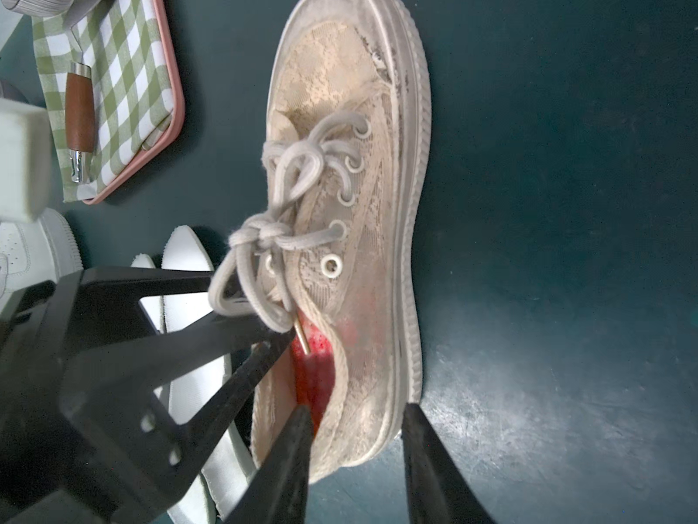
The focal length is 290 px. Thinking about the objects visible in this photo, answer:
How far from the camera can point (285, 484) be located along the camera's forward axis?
0.07 metres

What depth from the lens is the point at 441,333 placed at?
17.7 cm

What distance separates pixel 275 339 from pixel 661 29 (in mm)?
224

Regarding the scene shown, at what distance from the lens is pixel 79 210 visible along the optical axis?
40.4 centimetres

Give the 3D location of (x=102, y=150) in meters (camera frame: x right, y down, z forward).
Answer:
(-0.295, -0.124, 0.346)

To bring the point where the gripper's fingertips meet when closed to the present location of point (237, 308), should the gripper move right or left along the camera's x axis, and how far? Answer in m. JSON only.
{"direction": "left", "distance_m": 0.052}

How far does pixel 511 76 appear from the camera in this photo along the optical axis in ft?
0.51

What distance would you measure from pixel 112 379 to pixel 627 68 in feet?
0.80

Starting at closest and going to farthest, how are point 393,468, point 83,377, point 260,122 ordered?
point 83,377 < point 393,468 < point 260,122

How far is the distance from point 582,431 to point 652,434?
1.01 inches

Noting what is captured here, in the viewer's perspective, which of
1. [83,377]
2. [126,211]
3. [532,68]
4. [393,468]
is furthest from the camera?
[126,211]

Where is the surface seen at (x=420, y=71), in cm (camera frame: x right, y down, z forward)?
(3.9, -9.8, 16.1)

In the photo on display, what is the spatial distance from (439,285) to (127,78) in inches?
15.09

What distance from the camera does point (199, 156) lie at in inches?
10.94

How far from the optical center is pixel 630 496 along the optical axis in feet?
0.46

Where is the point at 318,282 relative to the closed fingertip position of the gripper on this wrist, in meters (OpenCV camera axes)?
(-0.015, -0.040, 0.048)

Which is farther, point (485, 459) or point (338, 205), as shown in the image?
point (485, 459)

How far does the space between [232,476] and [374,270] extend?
21.9 cm

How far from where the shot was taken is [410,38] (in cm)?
15.8

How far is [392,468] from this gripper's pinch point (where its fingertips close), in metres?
0.13

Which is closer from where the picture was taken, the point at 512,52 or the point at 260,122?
the point at 512,52

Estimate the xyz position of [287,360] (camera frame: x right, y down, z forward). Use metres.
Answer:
(-0.037, 0.055, 0.177)

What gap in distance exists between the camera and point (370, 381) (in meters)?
0.15

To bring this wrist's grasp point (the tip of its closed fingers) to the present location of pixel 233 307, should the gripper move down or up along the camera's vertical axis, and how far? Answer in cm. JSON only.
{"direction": "up", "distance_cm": 3.0}

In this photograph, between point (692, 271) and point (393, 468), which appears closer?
point (692, 271)

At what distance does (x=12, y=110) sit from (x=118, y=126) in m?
0.31

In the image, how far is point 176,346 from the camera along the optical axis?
0.386 feet
